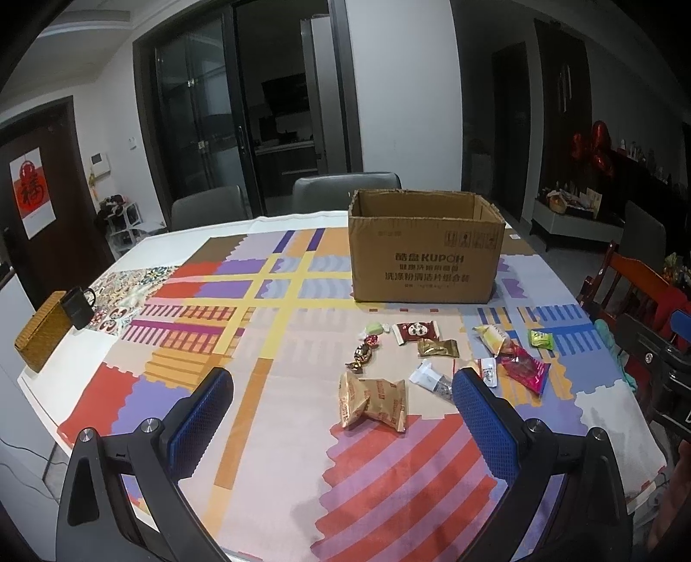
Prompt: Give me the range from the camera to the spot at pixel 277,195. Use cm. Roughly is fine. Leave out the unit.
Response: 347

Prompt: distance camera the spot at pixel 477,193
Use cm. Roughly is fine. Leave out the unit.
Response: 317

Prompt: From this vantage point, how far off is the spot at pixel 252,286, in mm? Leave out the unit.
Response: 520

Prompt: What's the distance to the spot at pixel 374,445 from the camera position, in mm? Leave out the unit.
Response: 251

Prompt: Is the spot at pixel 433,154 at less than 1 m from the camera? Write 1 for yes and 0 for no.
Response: 0

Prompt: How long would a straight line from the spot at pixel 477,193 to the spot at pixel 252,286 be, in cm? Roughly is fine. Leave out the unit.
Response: 363

